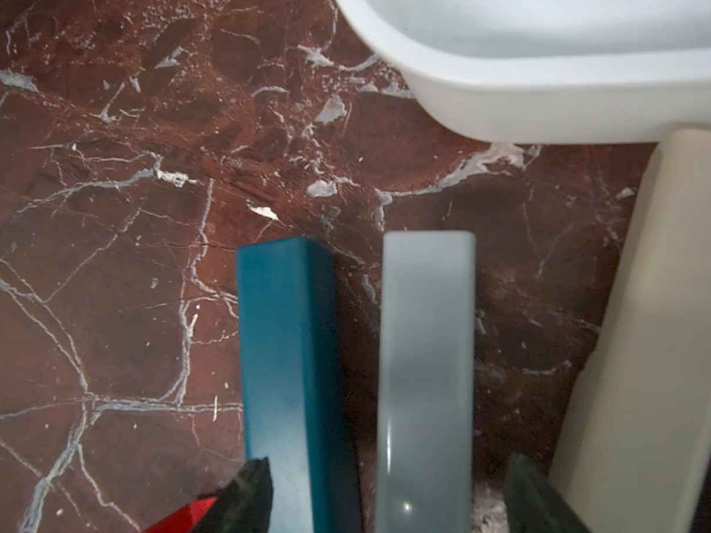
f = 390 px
<question>Would a right-to-left scan of this photo reach the grey bar at 426,383 before the teal bar at 288,364?
A. no
B. yes</question>
<answer>B.</answer>
<question>If the beige bar at 685,335 were nudged slightly to the left from the camera's view, would the beige bar at 685,335 and the grey bar at 426,383 end up further apart or closer together?
A. further apart
B. closer together</question>
<answer>B.</answer>
<question>To stack the teal bar at 288,364 on top of the beige bar at 685,335, which way across the picture must the teal bar at 288,364 be moved, right or left?
A. left
B. right</question>
<answer>B.</answer>
